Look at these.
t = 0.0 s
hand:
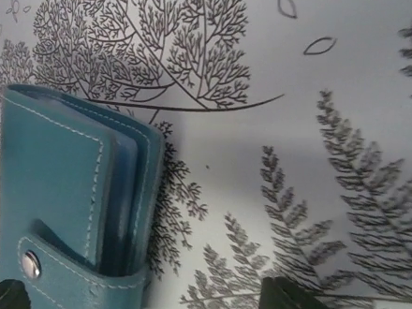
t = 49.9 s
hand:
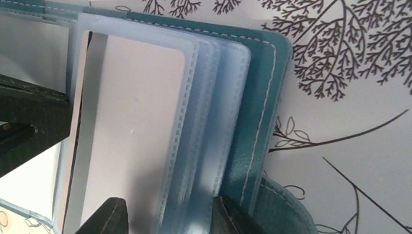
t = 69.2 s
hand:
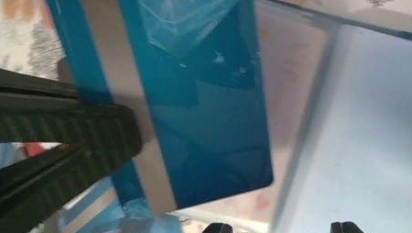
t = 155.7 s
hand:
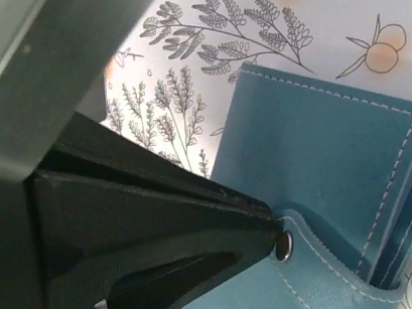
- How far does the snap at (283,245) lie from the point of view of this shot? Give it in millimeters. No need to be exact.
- 131 mm.
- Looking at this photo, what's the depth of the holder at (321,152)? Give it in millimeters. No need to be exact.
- 127 mm.
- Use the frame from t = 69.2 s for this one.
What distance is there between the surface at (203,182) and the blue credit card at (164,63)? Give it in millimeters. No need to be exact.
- 43 mm.
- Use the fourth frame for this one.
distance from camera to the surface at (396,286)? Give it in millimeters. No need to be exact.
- 115 mm.
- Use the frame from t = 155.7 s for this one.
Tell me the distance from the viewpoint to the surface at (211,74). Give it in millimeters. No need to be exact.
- 188 mm.
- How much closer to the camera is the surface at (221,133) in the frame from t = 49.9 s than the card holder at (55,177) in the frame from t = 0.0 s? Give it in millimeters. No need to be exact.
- 31 mm.
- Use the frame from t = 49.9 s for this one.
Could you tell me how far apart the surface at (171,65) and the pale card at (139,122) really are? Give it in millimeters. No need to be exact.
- 21 mm.
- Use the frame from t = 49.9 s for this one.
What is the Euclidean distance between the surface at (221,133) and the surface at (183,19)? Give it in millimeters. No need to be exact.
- 41 mm.
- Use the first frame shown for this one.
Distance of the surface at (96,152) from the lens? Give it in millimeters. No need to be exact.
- 106 mm.
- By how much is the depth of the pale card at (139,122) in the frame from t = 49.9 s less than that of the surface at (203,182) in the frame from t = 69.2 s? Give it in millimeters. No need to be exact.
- 39 mm.
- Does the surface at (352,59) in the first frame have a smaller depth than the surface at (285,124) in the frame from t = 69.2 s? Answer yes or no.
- Yes.
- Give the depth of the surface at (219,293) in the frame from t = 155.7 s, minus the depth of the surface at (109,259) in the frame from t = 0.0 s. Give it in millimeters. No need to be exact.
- 42 mm.
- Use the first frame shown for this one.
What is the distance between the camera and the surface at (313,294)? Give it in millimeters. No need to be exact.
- 94 mm.
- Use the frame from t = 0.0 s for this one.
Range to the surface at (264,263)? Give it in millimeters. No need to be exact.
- 101 mm.
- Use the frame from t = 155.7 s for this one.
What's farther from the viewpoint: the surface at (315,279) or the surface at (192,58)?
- The surface at (192,58).
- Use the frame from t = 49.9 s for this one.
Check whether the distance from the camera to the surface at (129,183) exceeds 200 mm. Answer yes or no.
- No.
